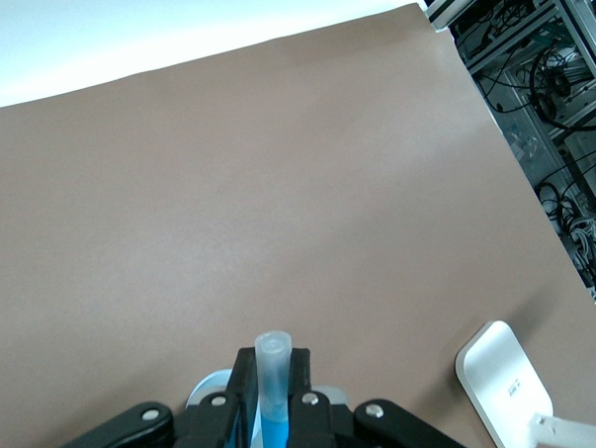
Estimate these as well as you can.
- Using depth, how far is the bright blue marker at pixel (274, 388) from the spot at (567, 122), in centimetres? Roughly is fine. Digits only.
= 236
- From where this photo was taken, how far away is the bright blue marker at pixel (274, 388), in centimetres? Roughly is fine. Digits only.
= 15
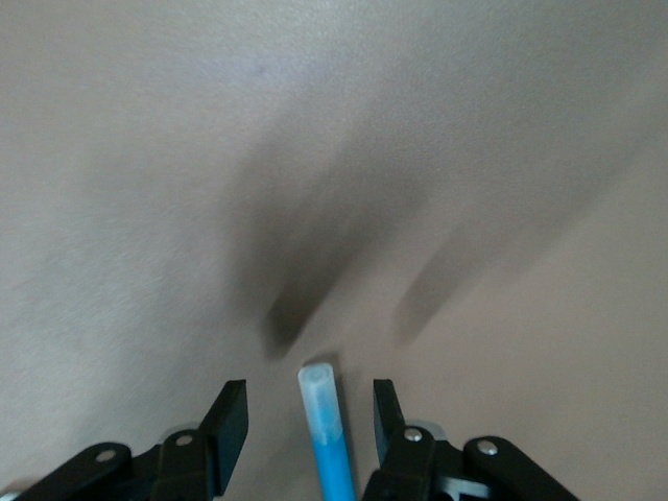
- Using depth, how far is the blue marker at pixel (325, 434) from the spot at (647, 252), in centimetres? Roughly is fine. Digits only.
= 17
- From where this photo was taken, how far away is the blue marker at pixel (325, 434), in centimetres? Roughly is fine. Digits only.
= 18
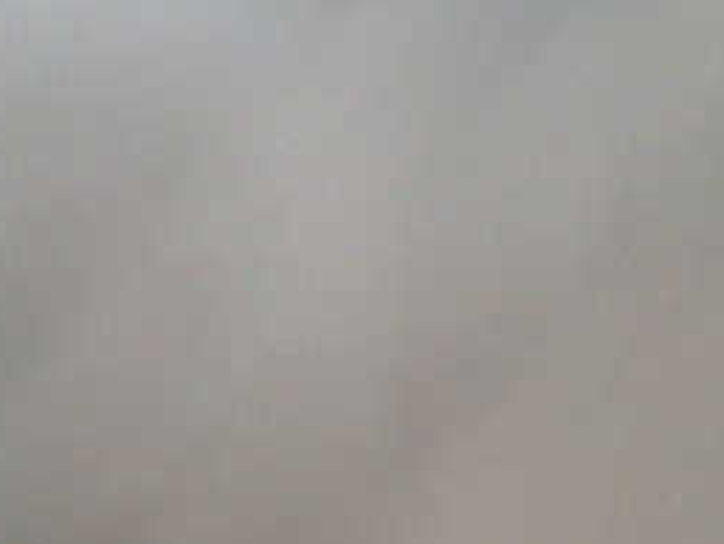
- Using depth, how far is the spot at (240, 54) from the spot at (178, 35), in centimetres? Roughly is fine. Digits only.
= 2
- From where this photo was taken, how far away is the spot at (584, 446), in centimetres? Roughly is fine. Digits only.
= 39
